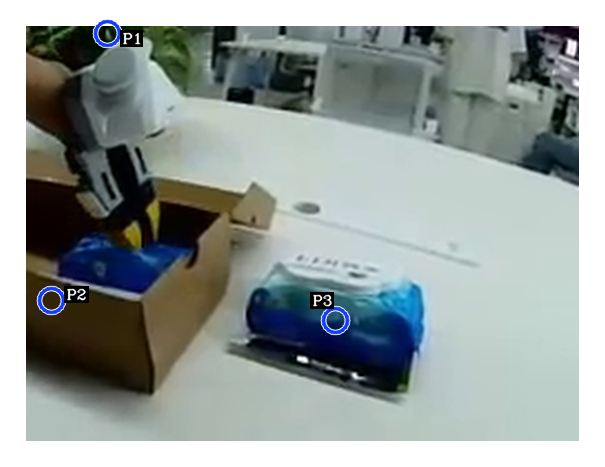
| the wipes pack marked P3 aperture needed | 88 millimetres |
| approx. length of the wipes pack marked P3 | 143 millimetres |
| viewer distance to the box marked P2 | 327 millimetres |
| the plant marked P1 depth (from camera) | 646 millimetres |
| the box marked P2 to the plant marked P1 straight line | 548 millimetres |
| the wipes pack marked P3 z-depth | 380 millimetres |
